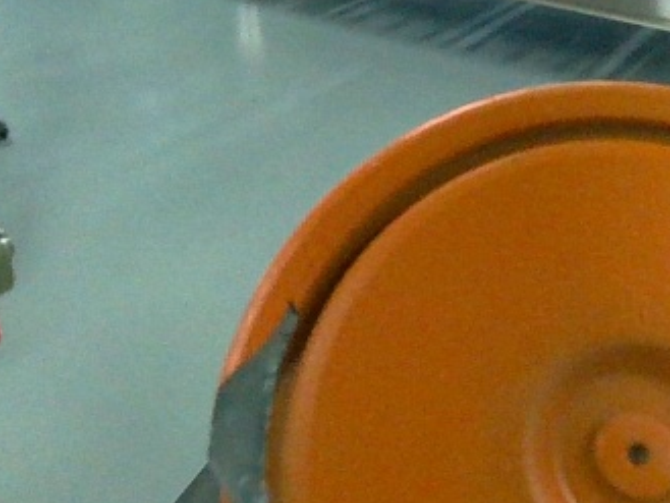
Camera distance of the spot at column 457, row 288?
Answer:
88 millimetres
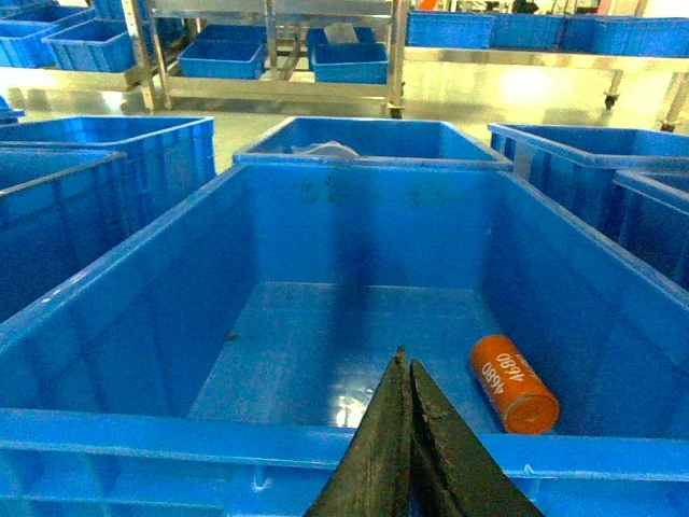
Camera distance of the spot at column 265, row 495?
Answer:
135 millimetres
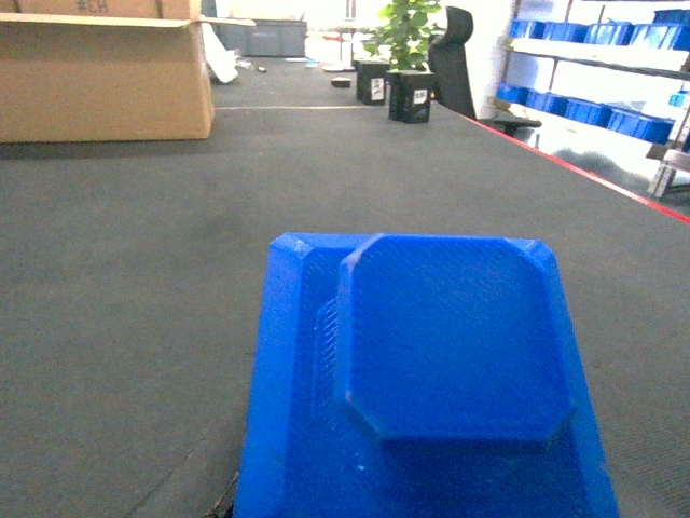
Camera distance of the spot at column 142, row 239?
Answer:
600 millimetres
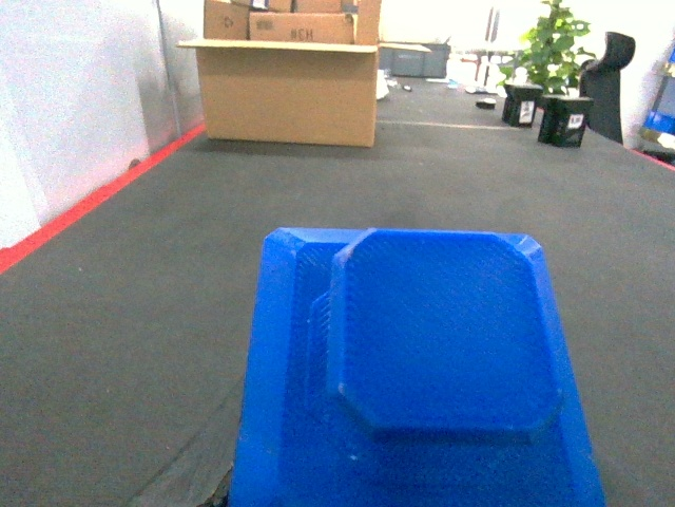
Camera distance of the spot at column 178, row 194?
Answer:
819 millimetres
